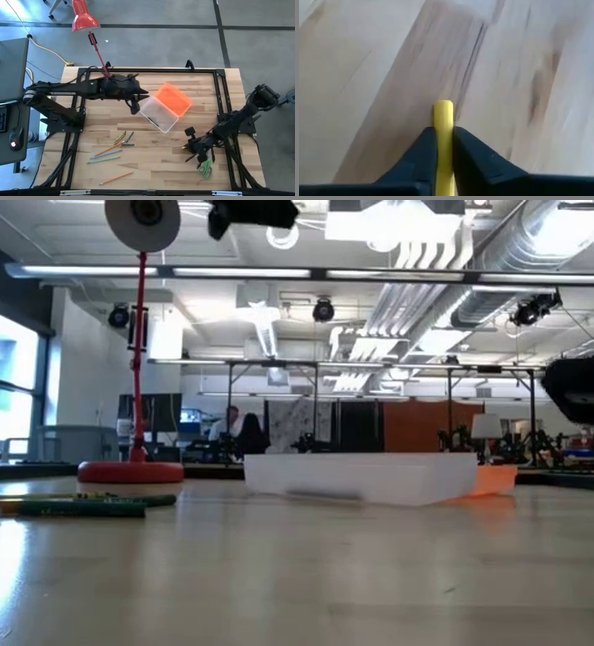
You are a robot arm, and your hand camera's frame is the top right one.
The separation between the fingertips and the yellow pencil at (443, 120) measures 1 cm.
